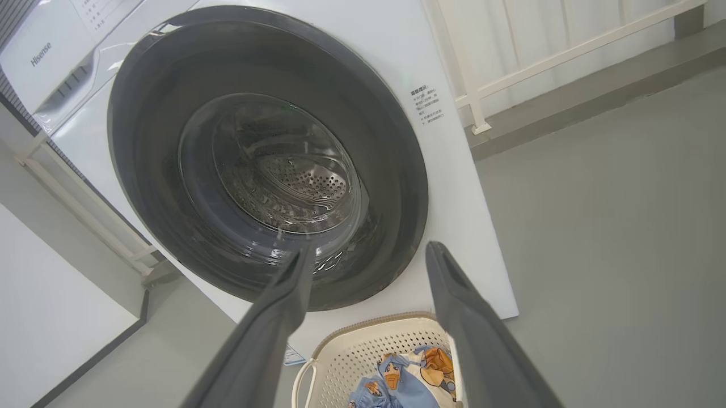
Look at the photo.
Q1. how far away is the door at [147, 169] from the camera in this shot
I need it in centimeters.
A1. Approximately 42.7 centimeters.

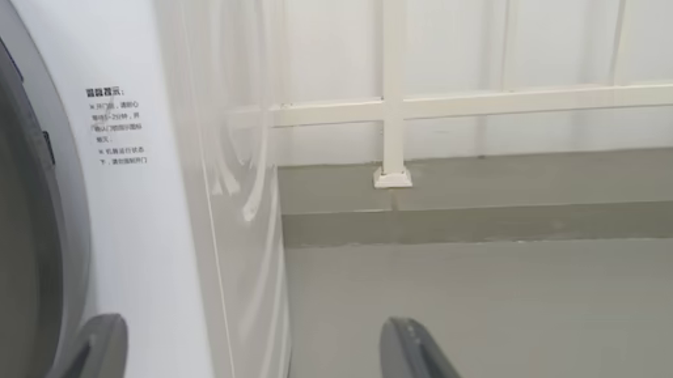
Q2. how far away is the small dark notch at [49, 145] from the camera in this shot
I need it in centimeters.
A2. Approximately 33.2 centimeters.

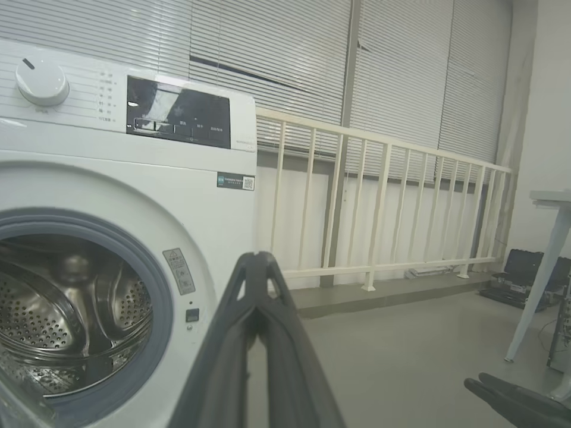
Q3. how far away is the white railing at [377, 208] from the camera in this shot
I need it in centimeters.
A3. Approximately 181.7 centimeters.

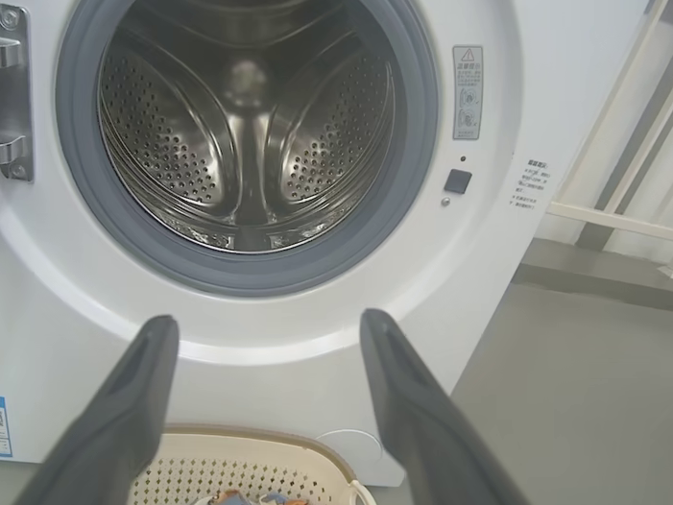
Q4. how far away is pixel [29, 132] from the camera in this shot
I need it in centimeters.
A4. Approximately 37.9 centimeters.

